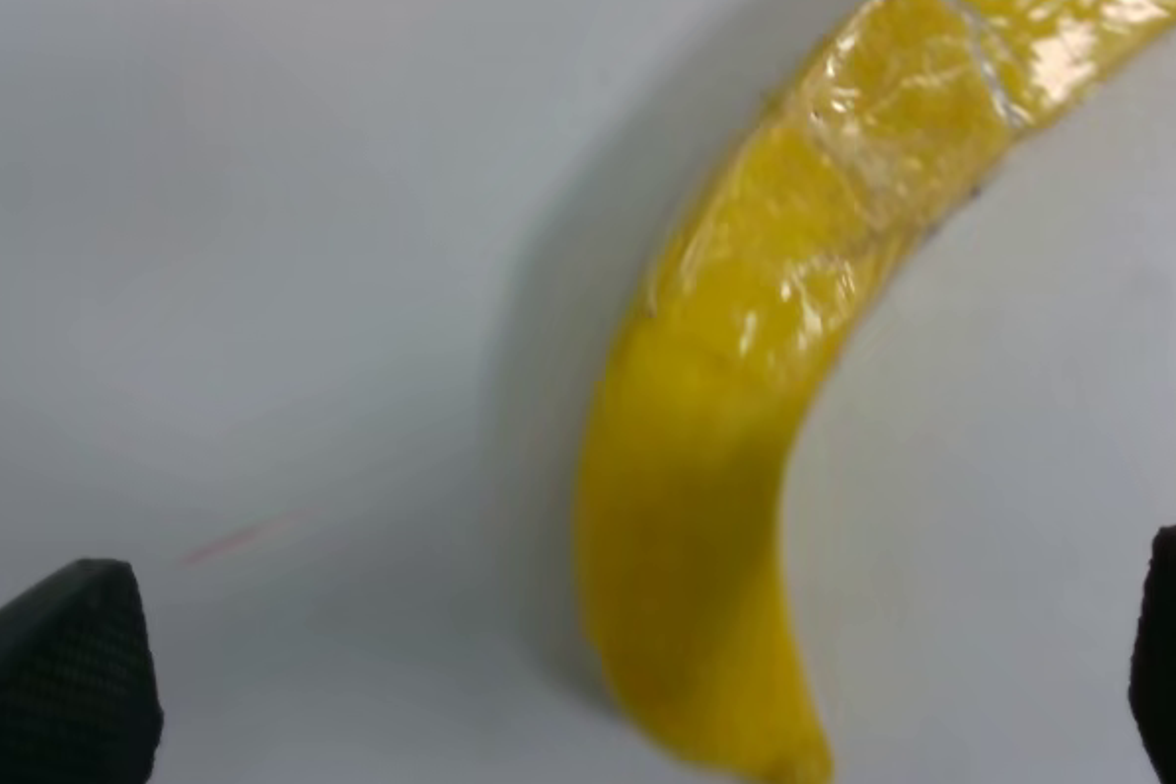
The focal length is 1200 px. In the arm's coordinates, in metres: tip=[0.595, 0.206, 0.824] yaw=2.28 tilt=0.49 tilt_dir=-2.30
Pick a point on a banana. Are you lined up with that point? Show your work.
Banana: at (758, 451)
Spot straight below the gripper: (659, 572)
Gap right in the picture ≈ 0.015 m
Gap up in the picture ≈ 0.017 m
Picture right, in the arm's axes = (cos(yaw), sin(yaw)) = (cos(2.28), sin(2.28)) = (-0.651, 0.759)
Picture up, in the arm's axes = (-sin(yaw), cos(yaw)) = (-0.759, -0.651)
Move = gap right * picture right + gap up * picture up = 0.015 * (-0.651, 0.759) + 0.017 * (-0.759, -0.651) = (-0.023, 0.000) m
Goal = tip + move = (0.595, 0.206) + (-0.023, 0.000) = (0.572, 0.206) m
Distance to move = sqrt((-0.023)^2 + 0.000^2) = 0.023 m
Lined up (within 0.02 m)? 0.023 >= 0.02, so no
